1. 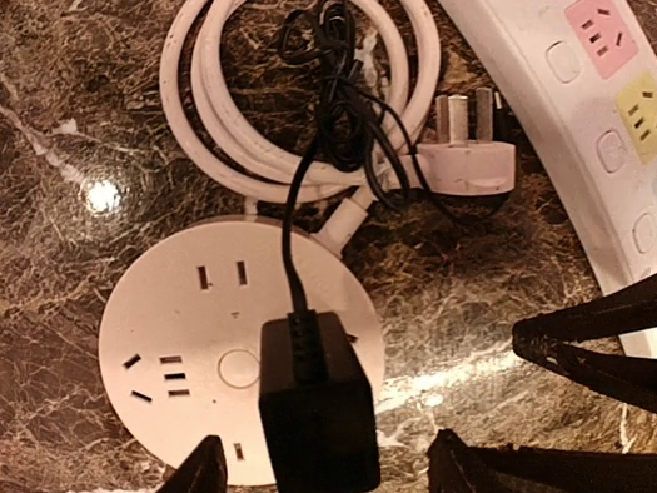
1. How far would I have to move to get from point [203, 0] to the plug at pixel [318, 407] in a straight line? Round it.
15 cm
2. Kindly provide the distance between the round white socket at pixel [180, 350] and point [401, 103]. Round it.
12 cm
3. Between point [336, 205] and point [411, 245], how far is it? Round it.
3 cm
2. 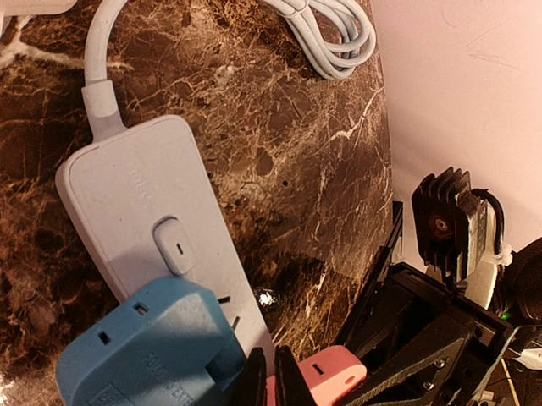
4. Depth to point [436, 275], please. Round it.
16 cm
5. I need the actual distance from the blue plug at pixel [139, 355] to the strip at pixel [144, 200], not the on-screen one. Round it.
4 cm
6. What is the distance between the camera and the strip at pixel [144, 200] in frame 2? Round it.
8 cm
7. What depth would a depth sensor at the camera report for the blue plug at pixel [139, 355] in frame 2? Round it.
6 cm
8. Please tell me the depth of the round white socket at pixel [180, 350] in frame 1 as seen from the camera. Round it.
13 cm
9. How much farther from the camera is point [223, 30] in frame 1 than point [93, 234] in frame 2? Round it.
8 cm
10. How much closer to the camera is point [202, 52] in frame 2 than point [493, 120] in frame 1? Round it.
3 cm
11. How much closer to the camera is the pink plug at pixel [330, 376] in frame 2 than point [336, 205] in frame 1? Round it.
6 cm
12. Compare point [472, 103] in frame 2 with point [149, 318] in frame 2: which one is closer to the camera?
Point [149, 318] in frame 2
